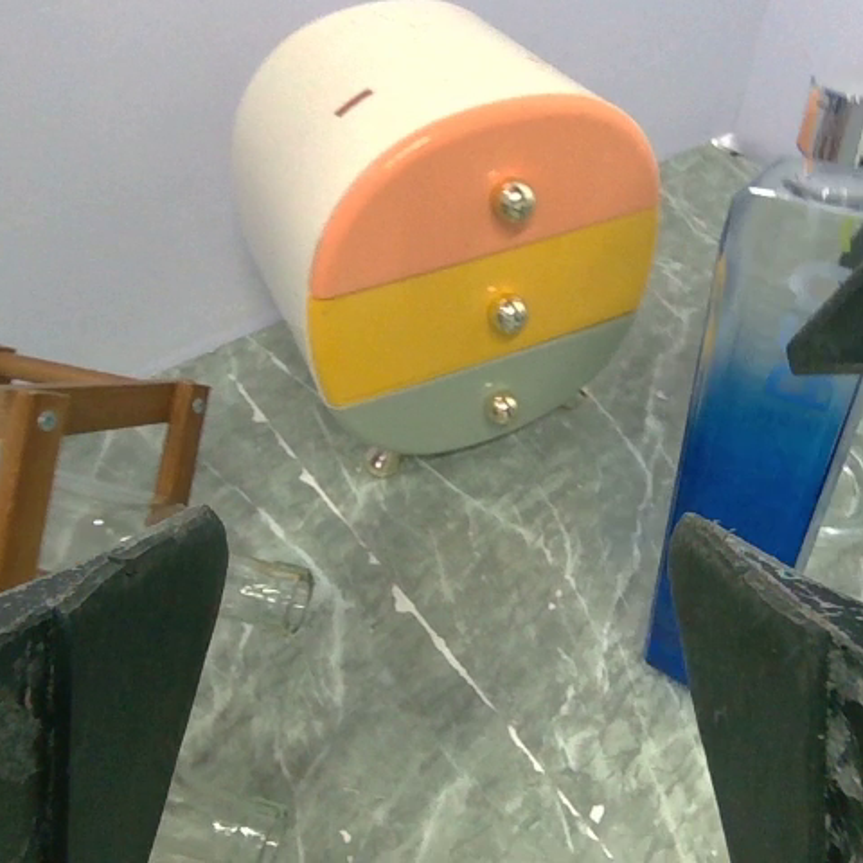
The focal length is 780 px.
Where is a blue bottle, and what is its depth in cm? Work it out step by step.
Location: (772, 418)
Opposite edges: (700, 356), (860, 394)
Span in the image = √((860 − 700)² + (394 − 356)²) = 164 px
Real span ≈ 6.1 cm
Depth = focal length × real span / span in the image = 780 × 6.1 / 164 = 29.0 cm
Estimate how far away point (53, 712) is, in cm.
8.7
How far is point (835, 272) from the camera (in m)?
0.284
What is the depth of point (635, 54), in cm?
73.2
